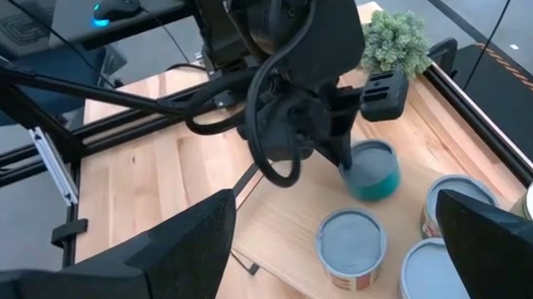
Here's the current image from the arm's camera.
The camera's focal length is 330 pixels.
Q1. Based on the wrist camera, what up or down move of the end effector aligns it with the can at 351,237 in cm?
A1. Roughly 13.4 centimeters down.

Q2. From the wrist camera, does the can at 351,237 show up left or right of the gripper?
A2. I'd say right.

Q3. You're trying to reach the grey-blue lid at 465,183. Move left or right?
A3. The answer is right.

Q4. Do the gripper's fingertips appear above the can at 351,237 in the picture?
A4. Yes.

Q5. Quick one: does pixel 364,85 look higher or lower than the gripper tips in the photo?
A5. Pixel 364,85 is higher in the photo.

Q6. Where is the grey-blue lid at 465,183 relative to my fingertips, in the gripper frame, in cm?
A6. The gripper should go 14.0 centimeters right, 9.3 centimeters down and 19.1 centimeters forward.

